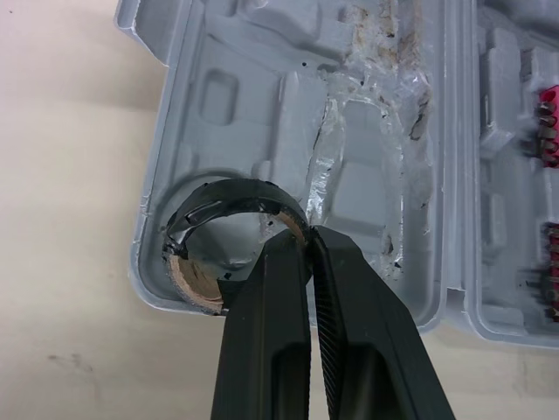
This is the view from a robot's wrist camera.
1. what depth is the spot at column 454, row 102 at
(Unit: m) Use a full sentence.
The spot at column 454, row 102 is at a depth of 0.158 m.
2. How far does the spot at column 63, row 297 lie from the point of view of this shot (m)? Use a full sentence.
The camera is separated from the spot at column 63, row 297 by 0.119 m.
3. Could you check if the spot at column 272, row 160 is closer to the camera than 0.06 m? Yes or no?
no
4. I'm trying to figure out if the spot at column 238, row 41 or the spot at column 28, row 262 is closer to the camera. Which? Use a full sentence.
Of the spot at column 238, row 41 and the spot at column 28, row 262, the camera is closer to the spot at column 28, row 262.
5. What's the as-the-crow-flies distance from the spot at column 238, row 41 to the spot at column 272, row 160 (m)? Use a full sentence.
The vector from the spot at column 238, row 41 to the spot at column 272, row 160 has a length of 0.055 m.
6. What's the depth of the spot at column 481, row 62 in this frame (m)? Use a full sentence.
Relative to the camera, the spot at column 481, row 62 sits at a depth of 0.176 m.
